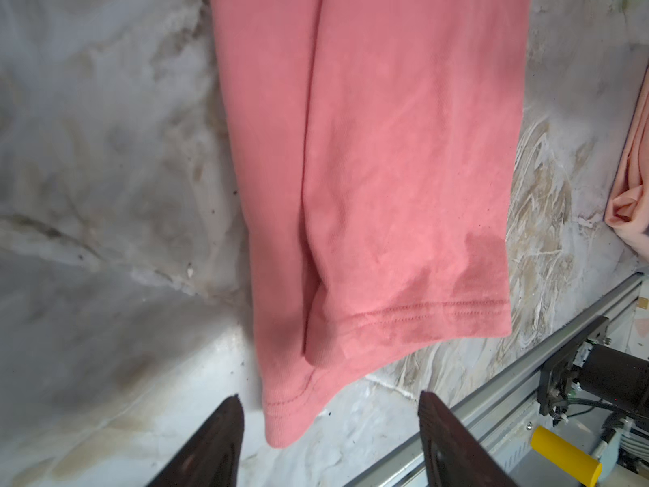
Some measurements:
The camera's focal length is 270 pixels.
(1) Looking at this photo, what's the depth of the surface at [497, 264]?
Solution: In camera coordinates, the surface at [497, 264] has a depth of 184 millimeters.
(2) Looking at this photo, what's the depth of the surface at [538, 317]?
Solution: In camera coordinates, the surface at [538, 317] has a depth of 293 millimeters.
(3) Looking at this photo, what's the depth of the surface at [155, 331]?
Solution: In camera coordinates, the surface at [155, 331] has a depth of 108 millimeters.
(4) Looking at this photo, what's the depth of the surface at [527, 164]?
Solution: In camera coordinates, the surface at [527, 164] has a depth of 228 millimeters.
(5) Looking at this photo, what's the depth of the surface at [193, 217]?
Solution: In camera coordinates, the surface at [193, 217] has a depth of 109 millimeters.
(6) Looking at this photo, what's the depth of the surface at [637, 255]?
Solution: In camera coordinates, the surface at [637, 255] has a depth of 464 millimeters.
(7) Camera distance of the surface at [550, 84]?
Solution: The depth of the surface at [550, 84] is 225 millimeters.
